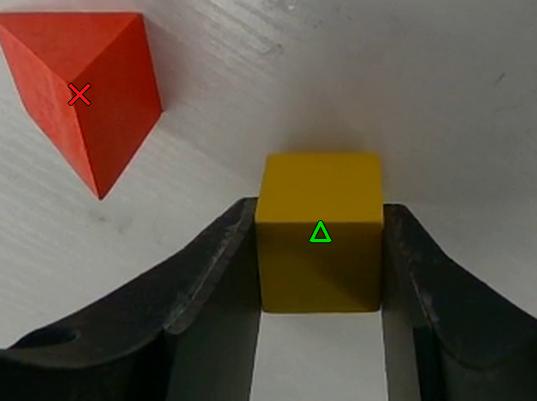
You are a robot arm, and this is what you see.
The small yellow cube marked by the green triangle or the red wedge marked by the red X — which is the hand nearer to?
small yellow cube
